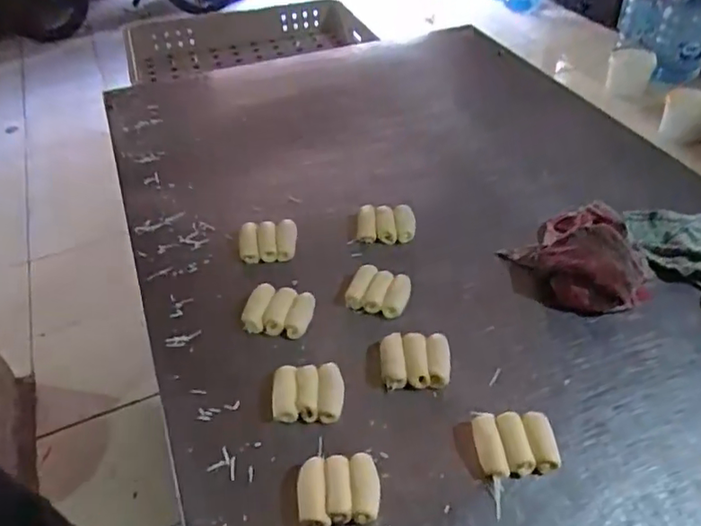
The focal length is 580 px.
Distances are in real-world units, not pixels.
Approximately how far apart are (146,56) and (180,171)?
0.790 metres

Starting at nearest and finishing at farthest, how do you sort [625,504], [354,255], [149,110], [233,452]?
1. [625,504]
2. [233,452]
3. [354,255]
4. [149,110]

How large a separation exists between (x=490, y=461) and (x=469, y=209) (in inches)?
20.31

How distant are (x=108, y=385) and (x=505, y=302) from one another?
1.381 meters

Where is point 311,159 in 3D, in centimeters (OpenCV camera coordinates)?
(-7.2, -19.0, 107.1)

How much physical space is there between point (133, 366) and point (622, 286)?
1.546 metres

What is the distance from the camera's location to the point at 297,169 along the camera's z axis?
40.93 inches

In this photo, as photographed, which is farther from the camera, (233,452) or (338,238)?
(338,238)

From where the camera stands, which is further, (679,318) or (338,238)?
(338,238)

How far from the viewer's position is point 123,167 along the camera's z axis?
1.091 m

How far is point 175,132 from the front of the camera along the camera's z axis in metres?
1.207

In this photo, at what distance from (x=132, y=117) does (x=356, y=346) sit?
0.749 meters

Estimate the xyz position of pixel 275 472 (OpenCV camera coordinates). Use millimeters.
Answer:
(-76, 212, 595)

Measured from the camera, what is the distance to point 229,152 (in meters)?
1.263

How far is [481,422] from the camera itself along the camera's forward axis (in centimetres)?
59.1

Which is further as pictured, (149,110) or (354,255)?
(149,110)

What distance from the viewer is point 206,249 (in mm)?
866

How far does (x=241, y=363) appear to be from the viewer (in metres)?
0.700

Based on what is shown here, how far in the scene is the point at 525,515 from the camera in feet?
1.792

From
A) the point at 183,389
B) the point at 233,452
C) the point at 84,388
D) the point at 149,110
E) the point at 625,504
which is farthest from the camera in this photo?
the point at 84,388

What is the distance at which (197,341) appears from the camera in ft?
2.416

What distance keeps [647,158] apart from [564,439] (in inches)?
24.19

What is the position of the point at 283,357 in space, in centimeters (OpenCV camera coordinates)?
(-8.0, 11.4, 70.5)
